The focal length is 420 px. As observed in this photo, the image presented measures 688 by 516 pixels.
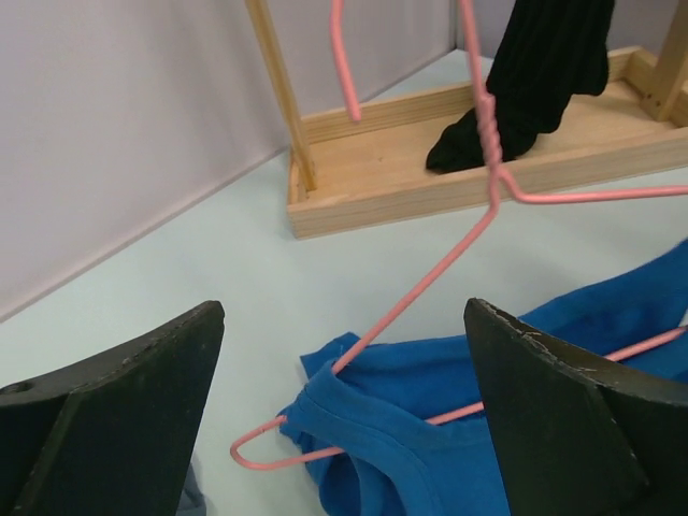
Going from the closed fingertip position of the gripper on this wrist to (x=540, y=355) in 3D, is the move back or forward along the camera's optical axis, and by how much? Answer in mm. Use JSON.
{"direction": "back", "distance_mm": 57}

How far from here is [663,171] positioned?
0.54 m

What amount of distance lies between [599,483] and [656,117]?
2.338ft

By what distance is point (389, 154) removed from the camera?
26.30 inches

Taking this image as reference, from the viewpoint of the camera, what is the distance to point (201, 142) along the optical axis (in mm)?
673

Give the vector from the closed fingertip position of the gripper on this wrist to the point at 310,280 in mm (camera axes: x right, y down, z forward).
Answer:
(-46, 6, 387)

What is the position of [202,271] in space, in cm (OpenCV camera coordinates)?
(-20.1, 1.4, 58.2)

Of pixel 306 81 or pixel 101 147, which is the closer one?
pixel 101 147

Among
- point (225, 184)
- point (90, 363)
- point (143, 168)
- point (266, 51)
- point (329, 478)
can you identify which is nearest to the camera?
point (90, 363)

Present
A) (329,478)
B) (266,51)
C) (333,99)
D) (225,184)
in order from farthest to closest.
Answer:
1. (333,99)
2. (225,184)
3. (266,51)
4. (329,478)

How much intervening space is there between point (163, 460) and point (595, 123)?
718mm

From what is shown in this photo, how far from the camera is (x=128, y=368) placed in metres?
0.09

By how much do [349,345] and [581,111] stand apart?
1.722 ft

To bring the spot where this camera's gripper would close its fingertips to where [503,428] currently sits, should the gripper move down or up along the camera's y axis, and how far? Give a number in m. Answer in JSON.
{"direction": "down", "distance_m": 0.028}

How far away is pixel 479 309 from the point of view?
0.13 metres

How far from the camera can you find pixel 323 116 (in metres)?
0.69

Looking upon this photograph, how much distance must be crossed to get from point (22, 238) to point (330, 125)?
48.8 centimetres

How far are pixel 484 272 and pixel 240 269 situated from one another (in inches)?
12.46

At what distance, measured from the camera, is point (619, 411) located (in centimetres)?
6.5

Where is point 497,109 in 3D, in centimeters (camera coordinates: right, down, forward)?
(21.7, -22.1, 60.7)

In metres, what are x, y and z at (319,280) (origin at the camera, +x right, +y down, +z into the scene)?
(-0.035, 0.024, 0.534)

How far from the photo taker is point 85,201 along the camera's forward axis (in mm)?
610

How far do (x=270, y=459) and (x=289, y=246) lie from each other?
0.912 feet

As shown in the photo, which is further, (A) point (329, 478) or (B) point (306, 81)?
(B) point (306, 81)

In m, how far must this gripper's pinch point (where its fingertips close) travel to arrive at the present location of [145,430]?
0.07

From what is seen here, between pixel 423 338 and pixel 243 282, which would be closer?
pixel 423 338

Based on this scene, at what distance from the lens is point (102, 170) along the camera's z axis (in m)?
0.60
